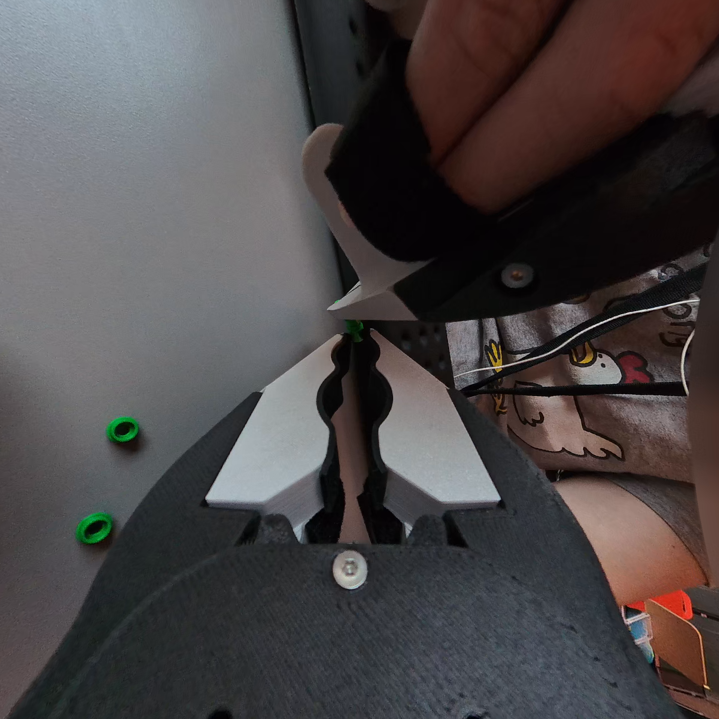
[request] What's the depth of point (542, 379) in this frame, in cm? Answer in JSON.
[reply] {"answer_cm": 26.5}
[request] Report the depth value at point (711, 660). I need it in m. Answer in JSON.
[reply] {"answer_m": 3.740}
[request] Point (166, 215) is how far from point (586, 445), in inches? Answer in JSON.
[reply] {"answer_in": 13.5}
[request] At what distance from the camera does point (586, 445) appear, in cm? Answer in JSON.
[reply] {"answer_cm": 27.0}
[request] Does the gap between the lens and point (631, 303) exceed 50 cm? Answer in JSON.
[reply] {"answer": false}
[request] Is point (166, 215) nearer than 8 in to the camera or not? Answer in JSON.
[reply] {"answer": true}
